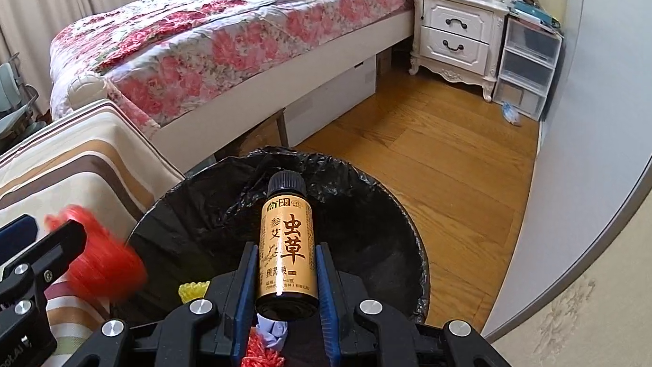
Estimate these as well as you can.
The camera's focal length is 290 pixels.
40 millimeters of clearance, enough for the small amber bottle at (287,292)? yes
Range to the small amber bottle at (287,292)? about 95 millimeters
